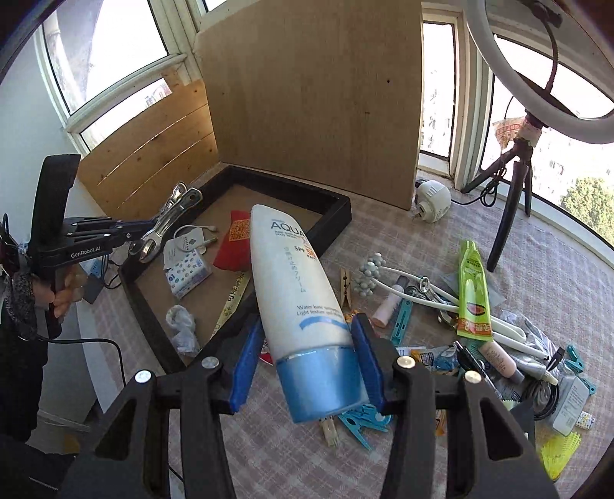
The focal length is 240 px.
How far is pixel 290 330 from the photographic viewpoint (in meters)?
0.10

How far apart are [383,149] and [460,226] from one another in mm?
174

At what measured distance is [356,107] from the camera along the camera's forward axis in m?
0.31

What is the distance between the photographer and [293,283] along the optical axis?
11.0 cm

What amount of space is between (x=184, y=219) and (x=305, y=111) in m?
0.33

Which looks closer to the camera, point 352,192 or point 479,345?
point 479,345

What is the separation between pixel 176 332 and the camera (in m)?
0.30

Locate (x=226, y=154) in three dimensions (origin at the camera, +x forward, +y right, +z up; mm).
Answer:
(593, -227, 286)

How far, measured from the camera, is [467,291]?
227 mm

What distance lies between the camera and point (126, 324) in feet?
1.13

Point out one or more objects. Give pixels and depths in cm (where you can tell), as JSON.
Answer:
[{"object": "ring-light tripod", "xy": [510, 200]}, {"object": "white sunscreen tube", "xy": [292, 276], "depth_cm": 11.2}, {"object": "black tray", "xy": [338, 209], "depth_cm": 33.1}]

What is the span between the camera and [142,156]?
1.567 feet

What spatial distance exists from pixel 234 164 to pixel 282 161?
0.642ft

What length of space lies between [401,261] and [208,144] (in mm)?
619

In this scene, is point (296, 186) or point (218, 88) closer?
point (296, 186)

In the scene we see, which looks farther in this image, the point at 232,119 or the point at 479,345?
the point at 232,119

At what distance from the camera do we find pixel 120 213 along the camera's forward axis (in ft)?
1.55

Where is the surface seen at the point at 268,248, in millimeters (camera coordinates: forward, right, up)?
(122, -20, 4)
